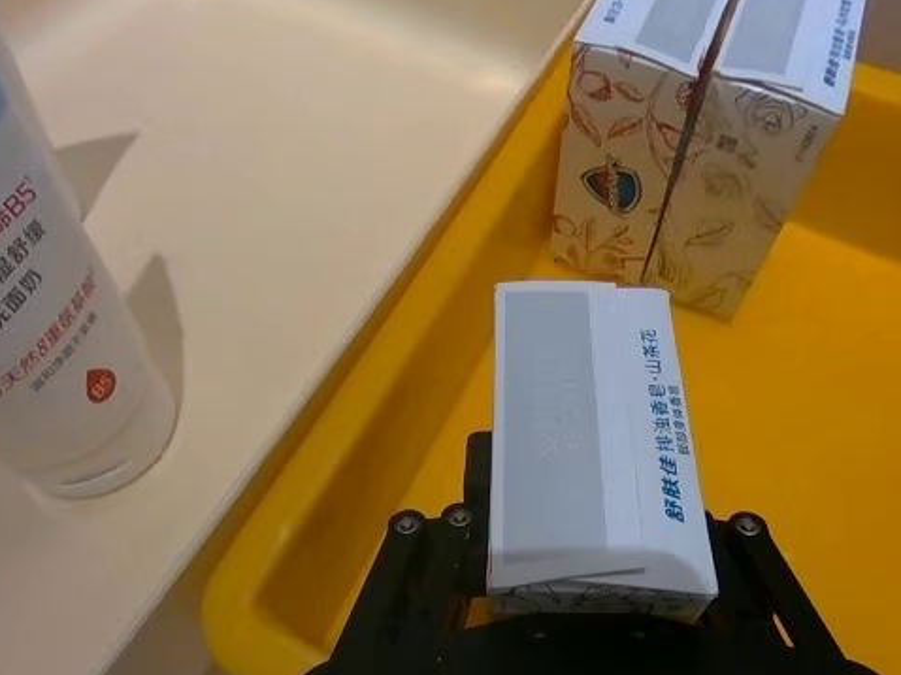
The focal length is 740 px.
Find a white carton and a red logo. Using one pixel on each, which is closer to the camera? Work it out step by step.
White carton: pixel (596, 510), depth ≈ 12.4 cm
Red logo: pixel (98, 387), depth ≈ 19.0 cm
Compare the depths: 12.4 < 19.0
Answer: white carton
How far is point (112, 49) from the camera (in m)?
0.331
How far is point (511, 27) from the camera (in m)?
0.322
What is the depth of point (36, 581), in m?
0.207
